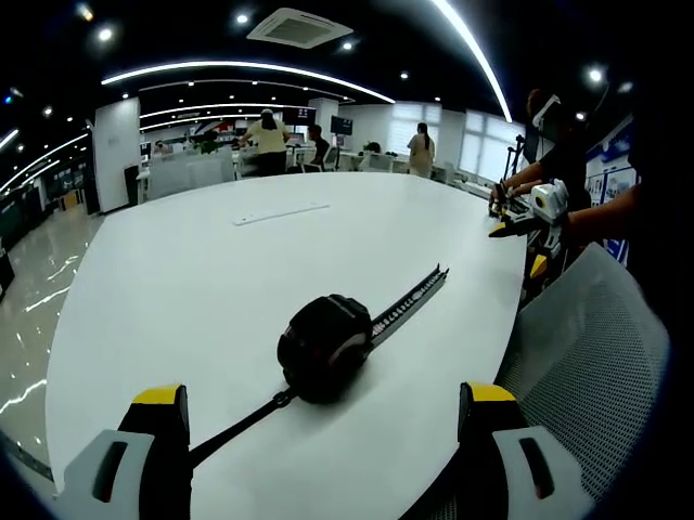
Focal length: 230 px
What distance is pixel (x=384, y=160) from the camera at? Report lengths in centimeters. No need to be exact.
About 329 cm.
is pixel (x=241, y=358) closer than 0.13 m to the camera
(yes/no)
No.
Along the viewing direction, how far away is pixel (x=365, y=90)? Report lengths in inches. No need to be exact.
About 182 in.
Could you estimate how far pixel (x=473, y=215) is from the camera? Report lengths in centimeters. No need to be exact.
About 81 cm.
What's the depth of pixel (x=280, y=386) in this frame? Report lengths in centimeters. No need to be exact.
About 20 cm.
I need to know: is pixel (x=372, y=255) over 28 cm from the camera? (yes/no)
Yes.
